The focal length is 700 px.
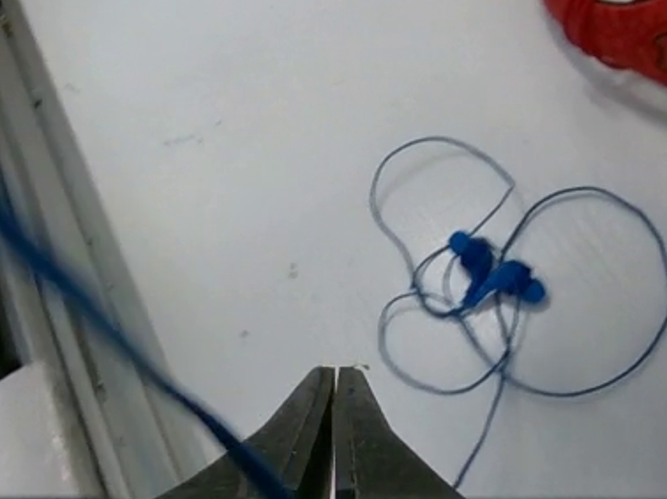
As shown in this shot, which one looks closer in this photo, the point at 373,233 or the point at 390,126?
the point at 373,233

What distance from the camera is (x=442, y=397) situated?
0.980 ft

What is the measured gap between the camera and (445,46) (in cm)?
37.9

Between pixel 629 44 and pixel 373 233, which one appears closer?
pixel 629 44

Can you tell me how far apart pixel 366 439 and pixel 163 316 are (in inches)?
11.70

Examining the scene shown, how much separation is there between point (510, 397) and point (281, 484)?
0.223 meters

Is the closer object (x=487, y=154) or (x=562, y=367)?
(x=562, y=367)

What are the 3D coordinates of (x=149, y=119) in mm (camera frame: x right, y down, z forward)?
(-117, -82, 450)

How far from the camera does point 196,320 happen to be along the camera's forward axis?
36.9 centimetres

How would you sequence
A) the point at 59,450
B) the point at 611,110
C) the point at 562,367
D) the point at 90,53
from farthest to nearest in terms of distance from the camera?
1. the point at 90,53
2. the point at 59,450
3. the point at 611,110
4. the point at 562,367

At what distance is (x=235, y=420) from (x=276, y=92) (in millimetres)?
193

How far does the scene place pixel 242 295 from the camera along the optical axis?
364mm

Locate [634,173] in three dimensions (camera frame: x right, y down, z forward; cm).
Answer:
(13.5, -3.4, 30.7)

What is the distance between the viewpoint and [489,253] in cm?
31.5

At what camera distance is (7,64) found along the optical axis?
1.862 ft

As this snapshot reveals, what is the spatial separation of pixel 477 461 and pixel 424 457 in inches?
0.91

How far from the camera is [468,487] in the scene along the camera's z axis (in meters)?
0.278

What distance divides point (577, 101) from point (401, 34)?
0.112m

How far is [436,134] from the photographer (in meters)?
0.358

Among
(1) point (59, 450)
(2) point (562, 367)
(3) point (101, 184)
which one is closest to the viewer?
(2) point (562, 367)

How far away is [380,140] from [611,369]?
0.168 meters

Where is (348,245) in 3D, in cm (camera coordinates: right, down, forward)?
(0.8, -0.1, 35.1)

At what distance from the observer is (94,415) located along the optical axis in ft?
1.231
